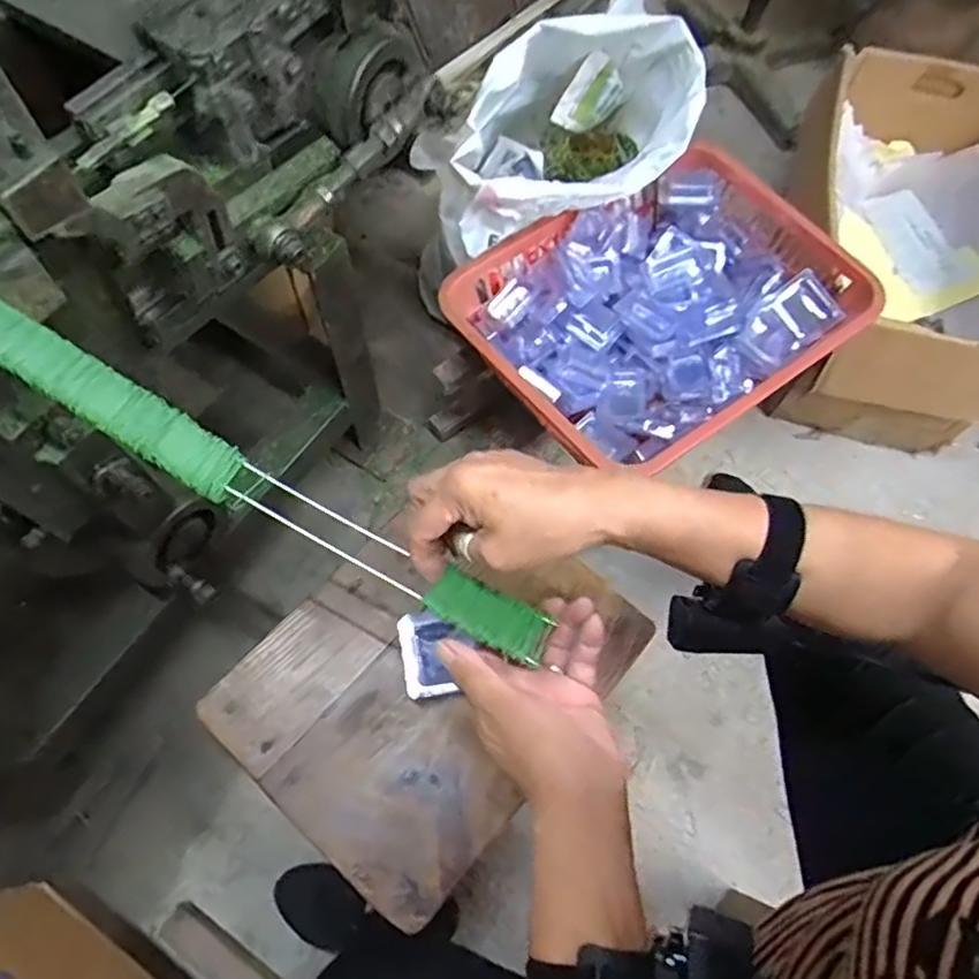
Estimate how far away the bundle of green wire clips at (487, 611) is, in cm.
41.3
